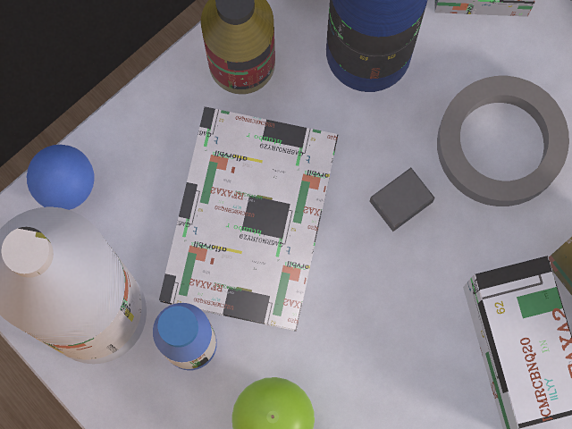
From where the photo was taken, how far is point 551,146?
1.162 metres

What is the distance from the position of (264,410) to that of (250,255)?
0.143 metres

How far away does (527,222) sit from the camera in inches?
46.20

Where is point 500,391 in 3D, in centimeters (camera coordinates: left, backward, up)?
(-17.4, -110.2, -14.3)

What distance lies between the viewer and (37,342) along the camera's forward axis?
1.155 metres

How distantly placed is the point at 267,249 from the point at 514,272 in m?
0.210

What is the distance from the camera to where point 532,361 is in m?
1.077

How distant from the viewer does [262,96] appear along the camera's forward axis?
1196mm

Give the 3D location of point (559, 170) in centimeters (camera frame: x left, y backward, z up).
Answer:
(-23.2, -115.8, 3.8)

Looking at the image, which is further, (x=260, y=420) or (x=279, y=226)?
(x=279, y=226)

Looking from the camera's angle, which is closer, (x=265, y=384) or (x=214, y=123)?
(x=265, y=384)

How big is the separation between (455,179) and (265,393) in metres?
0.248

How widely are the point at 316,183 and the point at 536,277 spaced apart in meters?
0.206

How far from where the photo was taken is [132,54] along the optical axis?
2.065 m

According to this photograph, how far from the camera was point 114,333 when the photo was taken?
1045 mm

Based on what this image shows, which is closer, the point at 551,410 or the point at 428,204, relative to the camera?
the point at 551,410

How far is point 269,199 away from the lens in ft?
3.824

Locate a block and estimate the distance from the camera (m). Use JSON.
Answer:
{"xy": [401, 199], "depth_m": 1.156}
